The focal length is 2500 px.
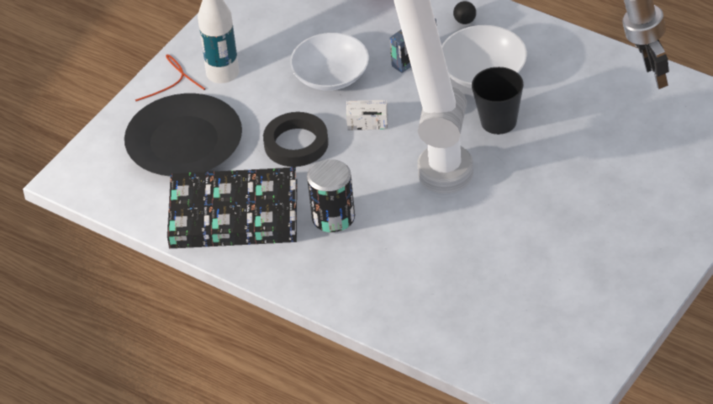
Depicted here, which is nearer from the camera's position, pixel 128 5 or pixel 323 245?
pixel 323 245

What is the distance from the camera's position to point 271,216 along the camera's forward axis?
422.9 centimetres

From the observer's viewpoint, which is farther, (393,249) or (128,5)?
(128,5)

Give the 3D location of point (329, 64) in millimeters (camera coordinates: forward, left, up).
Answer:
(4520, 49, 249)

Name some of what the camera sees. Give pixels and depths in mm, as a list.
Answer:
- box (367,114): 4376 mm
- bowl (482,51): 4510 mm

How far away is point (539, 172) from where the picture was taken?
430.2 cm

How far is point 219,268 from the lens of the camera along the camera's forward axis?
4.197 meters

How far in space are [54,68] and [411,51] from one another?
158.5cm

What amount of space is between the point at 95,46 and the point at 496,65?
4.343ft

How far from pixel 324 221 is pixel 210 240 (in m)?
0.195

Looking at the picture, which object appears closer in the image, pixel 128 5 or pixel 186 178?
pixel 186 178

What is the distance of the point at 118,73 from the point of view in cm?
545.2

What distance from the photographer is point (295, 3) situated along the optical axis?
4.646 m

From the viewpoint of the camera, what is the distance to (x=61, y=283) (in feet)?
16.514

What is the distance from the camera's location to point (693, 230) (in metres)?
4.186

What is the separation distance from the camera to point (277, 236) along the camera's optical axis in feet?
13.828

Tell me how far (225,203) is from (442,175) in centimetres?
37.3

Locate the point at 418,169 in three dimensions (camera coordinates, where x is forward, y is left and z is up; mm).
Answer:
(4287, -106, 56)
